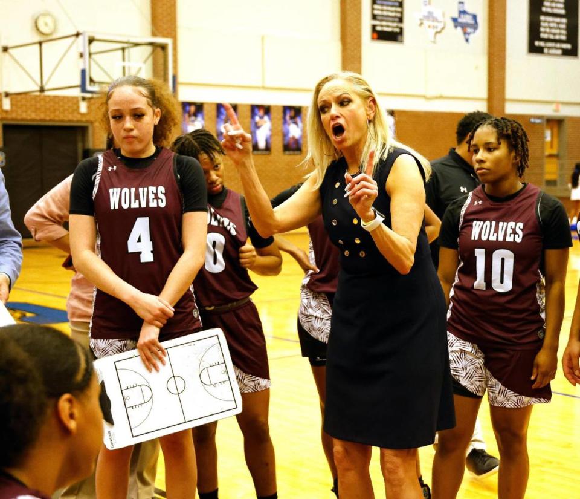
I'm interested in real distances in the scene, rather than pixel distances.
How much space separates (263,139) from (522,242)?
16670mm

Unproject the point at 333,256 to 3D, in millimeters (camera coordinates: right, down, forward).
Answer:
(204, 31, 3877)

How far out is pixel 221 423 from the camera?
529cm

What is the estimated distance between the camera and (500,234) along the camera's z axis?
328 cm

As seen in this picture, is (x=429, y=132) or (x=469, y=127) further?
(x=429, y=132)

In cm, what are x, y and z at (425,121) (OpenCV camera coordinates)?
(359, -339, 2170)

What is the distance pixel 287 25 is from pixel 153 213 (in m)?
17.2

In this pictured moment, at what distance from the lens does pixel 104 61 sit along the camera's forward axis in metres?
16.1

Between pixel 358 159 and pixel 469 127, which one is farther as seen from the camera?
pixel 469 127

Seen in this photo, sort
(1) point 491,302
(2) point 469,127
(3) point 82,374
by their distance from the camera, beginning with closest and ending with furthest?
(3) point 82,374 → (1) point 491,302 → (2) point 469,127

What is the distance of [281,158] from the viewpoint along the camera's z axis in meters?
20.0

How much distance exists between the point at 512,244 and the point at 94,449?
2.23 metres

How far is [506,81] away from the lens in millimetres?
22891

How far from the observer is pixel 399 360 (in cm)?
271

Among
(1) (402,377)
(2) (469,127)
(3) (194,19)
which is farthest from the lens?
(3) (194,19)

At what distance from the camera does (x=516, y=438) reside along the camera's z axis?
10.7ft

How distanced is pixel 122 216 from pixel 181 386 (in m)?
0.66

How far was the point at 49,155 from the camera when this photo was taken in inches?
684

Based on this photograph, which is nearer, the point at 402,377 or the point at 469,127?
the point at 402,377

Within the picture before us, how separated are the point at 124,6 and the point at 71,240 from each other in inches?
603

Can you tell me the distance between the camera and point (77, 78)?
656 inches

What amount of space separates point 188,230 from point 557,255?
144 cm

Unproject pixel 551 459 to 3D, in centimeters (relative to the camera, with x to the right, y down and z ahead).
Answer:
(142, 114, 444)
